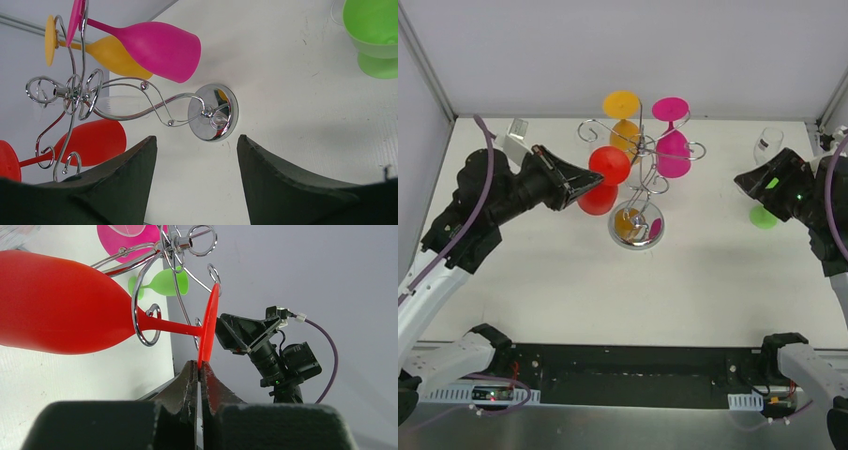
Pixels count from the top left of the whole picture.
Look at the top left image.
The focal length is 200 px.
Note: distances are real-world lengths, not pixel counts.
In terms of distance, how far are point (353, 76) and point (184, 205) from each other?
0.486m

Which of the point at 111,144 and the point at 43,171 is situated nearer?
the point at 111,144

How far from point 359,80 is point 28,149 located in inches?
37.84

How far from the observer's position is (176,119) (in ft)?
1.979

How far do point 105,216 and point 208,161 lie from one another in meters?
0.458

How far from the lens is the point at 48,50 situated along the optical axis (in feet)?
1.039

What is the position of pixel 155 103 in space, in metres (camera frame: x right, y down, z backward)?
(-0.146, -0.035, -0.675)

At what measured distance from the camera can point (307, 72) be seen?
0.381 meters

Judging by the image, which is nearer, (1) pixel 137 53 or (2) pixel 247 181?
(2) pixel 247 181

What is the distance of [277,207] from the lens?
0.075m

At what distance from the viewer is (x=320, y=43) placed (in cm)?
37.1

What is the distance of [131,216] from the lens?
0.301 feet

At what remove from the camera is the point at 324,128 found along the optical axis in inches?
14.01

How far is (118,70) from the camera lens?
367 mm

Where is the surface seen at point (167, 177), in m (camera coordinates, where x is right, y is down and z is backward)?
(-0.095, 0.192, -0.609)

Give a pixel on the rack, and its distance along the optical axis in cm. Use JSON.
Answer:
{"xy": [213, 112], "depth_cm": 49.5}

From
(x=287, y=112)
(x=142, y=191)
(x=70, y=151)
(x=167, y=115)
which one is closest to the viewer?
(x=142, y=191)

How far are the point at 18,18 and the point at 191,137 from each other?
763 millimetres
